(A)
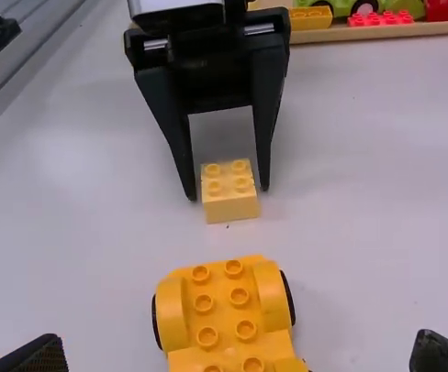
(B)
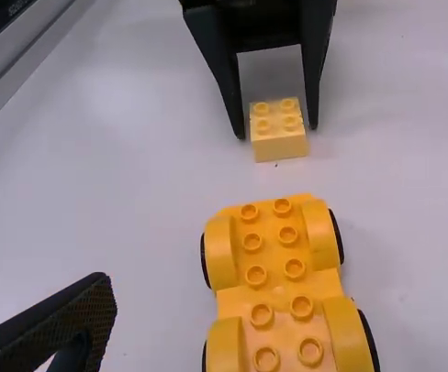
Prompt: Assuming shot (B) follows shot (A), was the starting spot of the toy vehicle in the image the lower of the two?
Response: yes

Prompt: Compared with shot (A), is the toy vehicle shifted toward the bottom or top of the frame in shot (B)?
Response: top

